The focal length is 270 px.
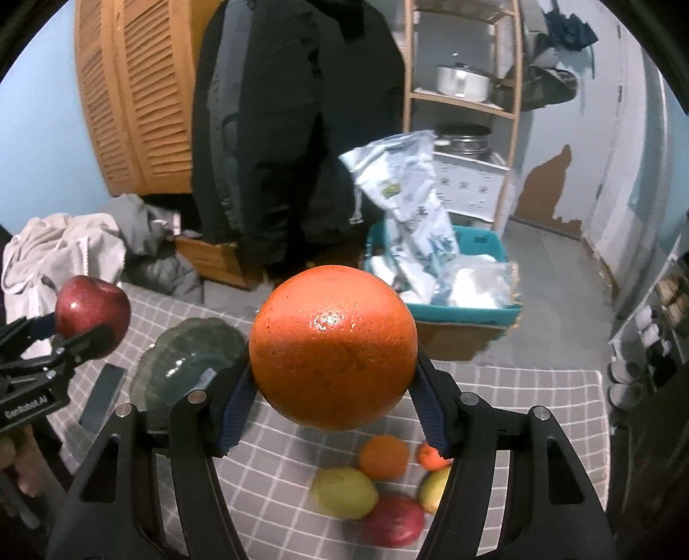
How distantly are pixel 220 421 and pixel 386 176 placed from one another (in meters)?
0.471

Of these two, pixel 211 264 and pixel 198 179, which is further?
pixel 211 264

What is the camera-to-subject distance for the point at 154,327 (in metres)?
0.451

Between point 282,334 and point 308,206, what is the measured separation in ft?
1.944

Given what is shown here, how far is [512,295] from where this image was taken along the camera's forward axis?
434 millimetres

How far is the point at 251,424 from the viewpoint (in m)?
0.310

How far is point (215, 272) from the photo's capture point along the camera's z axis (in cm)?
97.6

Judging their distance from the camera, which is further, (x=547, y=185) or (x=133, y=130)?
(x=547, y=185)

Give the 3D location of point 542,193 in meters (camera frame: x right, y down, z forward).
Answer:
(1.247, -0.508, 1.161)

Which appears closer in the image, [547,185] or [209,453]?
[209,453]

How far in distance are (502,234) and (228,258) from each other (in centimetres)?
137.6

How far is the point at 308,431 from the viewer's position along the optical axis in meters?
0.314

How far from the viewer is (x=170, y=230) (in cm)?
89.2

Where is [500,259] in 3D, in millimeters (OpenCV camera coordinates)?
(419, -49, 573)

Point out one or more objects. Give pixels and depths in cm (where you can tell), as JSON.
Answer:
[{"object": "yellow-green fruit", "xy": [435, 489], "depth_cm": 21.6}, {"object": "tangerine", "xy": [431, 457], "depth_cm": 25.8}, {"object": "lemon", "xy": [345, 492], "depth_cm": 21.5}, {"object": "plate", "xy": [190, 366], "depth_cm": 39.5}, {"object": "red apple", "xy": [394, 520]}]

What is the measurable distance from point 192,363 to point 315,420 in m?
0.405

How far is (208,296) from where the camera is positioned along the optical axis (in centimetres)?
100.6

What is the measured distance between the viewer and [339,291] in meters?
0.092
